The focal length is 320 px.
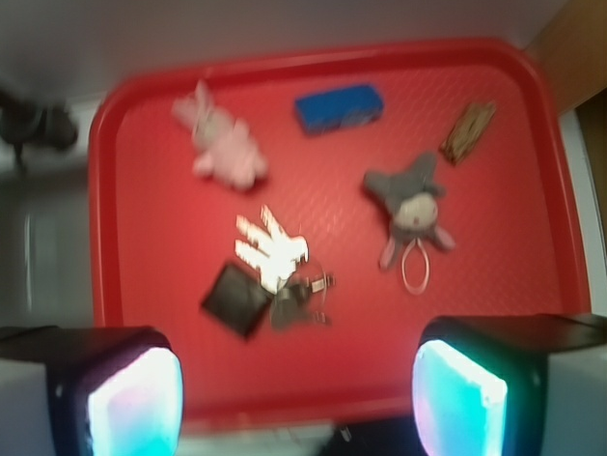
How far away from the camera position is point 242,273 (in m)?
0.251

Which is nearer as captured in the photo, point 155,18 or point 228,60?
point 155,18

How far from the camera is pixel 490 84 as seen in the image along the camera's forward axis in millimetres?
292

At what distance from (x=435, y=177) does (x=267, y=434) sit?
264mm

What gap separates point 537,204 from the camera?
281 mm

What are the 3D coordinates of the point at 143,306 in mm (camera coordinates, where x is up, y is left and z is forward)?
(-69, 141, 269)

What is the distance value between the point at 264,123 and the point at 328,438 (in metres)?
0.278

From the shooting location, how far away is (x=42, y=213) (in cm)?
28.8

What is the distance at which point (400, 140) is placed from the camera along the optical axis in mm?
286

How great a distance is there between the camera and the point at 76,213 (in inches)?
11.35

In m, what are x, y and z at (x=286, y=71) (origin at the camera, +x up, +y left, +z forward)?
(0.142, 0.016, 0.287)

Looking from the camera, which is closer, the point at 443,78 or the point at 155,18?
the point at 155,18

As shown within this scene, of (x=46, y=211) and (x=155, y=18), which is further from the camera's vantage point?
(x=46, y=211)

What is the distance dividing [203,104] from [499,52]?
272mm

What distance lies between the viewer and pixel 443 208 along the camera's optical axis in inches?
10.99

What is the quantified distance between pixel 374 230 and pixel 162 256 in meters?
0.187

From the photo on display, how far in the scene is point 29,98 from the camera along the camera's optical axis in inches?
10.10

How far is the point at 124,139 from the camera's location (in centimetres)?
28.7

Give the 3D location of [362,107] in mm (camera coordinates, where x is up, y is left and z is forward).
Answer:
(101, -49, 268)

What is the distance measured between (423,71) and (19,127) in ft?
1.234

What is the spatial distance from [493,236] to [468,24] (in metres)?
0.184
